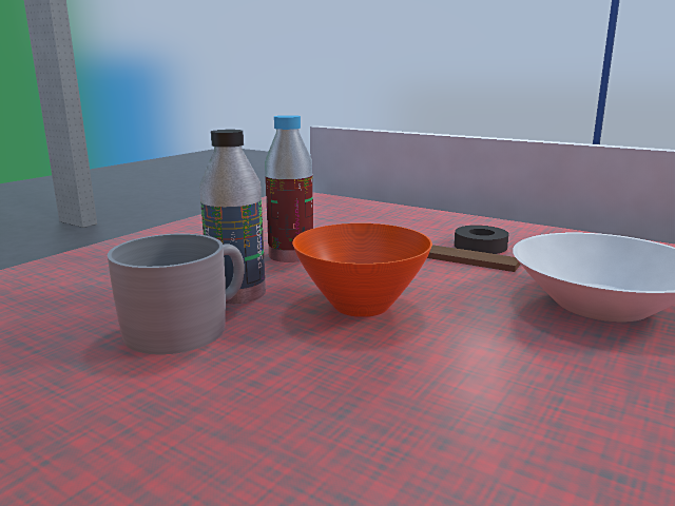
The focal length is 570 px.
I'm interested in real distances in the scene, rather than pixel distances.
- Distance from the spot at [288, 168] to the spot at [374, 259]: 14.8 cm
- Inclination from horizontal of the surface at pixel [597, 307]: 45°
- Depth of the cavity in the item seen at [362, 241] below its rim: 6.2 cm
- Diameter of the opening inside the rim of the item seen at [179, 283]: 8.7 cm
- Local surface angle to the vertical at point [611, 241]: 41°
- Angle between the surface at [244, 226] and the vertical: 0°
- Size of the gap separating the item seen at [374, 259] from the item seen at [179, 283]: 4.9 cm
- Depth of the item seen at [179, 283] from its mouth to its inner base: 7.1 cm
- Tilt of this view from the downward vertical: 72°
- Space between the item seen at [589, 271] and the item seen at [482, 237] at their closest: 8.3 cm
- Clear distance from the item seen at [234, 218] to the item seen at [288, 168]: 7.3 cm
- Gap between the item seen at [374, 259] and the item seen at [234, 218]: 3.7 cm
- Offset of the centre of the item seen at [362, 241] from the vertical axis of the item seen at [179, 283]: 17.4 cm
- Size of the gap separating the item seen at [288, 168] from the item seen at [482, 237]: 18.0 cm
